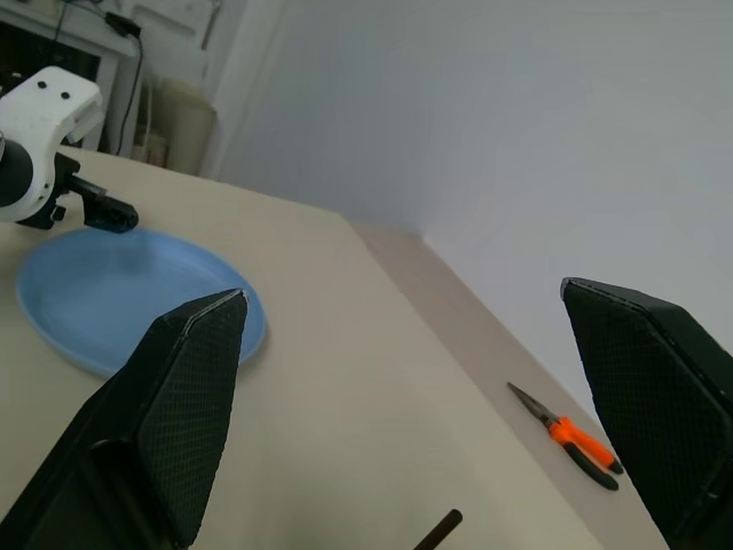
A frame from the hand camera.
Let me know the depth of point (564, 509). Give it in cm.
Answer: 42.5cm
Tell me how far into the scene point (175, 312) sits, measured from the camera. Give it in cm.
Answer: 7.8cm
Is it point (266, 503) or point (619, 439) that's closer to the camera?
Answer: Point (619, 439)
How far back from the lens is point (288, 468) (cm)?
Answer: 31.9cm
